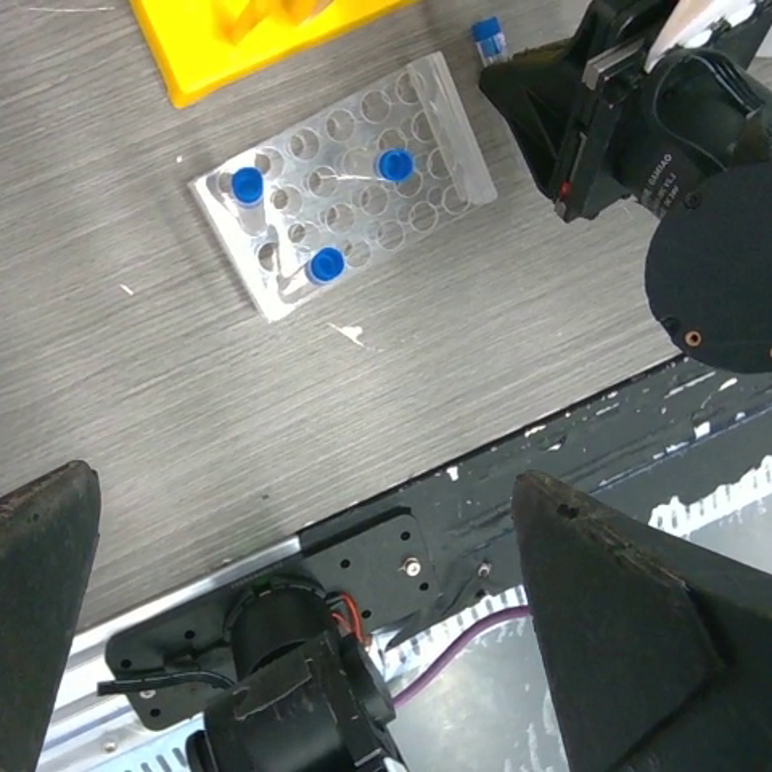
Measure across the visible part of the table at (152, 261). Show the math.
Real span ≈ 28.6 cm
Opposite edges: (152, 60), (152, 595)
Span in pixels = 595 − 60 = 535 px
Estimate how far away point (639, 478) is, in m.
0.46
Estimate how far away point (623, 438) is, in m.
0.45
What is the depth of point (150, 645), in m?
0.41
